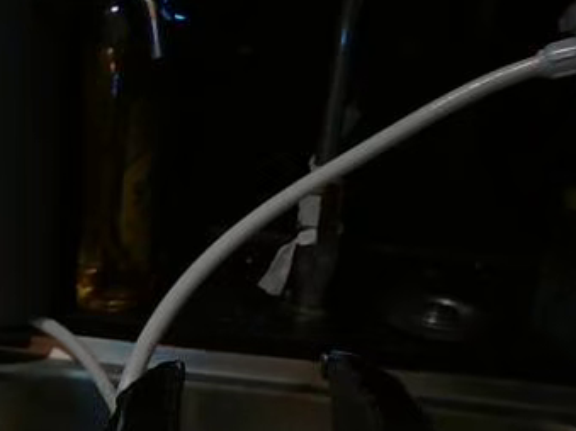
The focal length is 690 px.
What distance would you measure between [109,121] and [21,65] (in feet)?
0.242

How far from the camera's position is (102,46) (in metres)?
0.468

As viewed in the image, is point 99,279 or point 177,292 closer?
point 177,292

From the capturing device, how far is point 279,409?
0.473 metres

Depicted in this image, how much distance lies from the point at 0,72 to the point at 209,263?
7.09 inches

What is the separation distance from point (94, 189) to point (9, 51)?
0.370 feet

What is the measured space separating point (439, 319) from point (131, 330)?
0.232 meters

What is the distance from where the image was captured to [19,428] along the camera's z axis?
45.3cm

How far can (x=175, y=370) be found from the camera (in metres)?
0.095

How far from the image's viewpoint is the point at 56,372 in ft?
1.524

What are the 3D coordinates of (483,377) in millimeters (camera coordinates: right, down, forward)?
(136, 114, 497)

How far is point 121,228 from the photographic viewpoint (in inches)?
19.67

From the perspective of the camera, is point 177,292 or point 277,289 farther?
point 277,289

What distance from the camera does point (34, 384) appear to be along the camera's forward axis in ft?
1.503

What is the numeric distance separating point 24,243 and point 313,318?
0.722ft

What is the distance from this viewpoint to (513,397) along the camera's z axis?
19.20 inches

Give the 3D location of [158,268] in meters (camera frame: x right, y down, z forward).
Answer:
(-0.104, 0.042, 0.547)

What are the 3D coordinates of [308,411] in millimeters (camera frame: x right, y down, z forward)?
(14, 135, 472)

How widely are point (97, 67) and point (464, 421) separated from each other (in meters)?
0.347

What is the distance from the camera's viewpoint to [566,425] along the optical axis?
1.565ft
